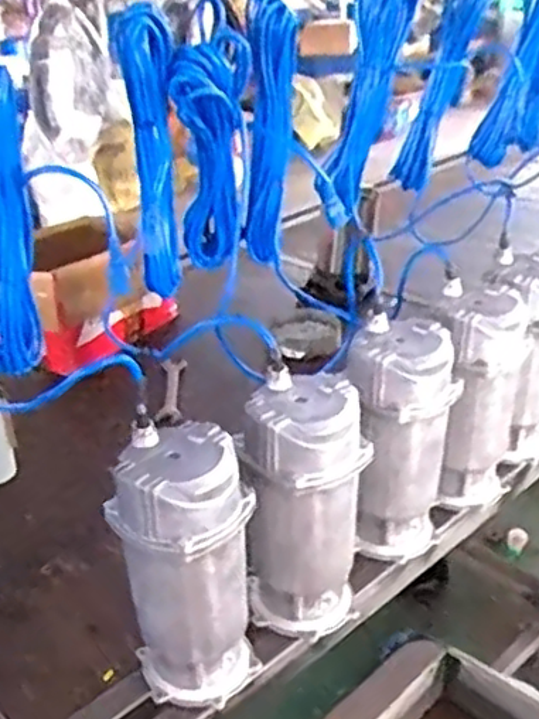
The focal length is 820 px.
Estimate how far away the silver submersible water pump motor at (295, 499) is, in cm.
94.7
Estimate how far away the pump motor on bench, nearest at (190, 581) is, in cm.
87.2
